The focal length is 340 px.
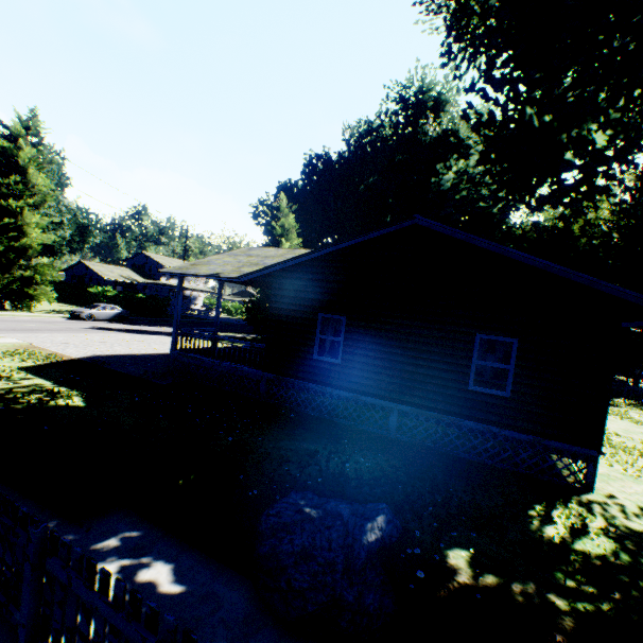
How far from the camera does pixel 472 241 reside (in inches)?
365

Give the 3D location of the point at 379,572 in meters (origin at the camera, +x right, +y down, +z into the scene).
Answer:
(0.87, 3.78, 5.10)

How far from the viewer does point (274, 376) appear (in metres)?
12.4

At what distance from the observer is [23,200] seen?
3047 cm

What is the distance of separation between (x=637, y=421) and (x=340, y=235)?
4221cm

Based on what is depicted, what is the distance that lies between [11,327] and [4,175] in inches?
688

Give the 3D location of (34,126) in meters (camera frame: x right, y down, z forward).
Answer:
(-26.36, -17.88, 30.98)

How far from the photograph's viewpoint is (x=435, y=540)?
5825 millimetres

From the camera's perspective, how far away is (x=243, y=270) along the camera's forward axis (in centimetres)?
1390

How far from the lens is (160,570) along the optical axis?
5628 millimetres

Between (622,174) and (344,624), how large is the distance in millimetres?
14935

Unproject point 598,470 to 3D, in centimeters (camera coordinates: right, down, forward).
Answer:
(820, 441, 1011)

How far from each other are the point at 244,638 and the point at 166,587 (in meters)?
1.54

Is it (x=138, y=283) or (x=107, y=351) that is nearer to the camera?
(x=107, y=351)

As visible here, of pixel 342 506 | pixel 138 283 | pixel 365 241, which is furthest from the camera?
pixel 138 283

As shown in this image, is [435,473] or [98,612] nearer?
[98,612]

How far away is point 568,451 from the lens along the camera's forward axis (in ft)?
28.7

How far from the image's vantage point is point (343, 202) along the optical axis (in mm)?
45924

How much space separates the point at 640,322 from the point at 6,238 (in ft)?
142

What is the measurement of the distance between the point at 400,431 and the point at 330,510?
524 centimetres

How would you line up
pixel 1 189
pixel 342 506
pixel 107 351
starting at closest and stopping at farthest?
pixel 342 506 → pixel 107 351 → pixel 1 189

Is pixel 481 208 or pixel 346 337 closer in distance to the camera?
pixel 346 337

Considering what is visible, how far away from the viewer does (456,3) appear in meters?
13.7
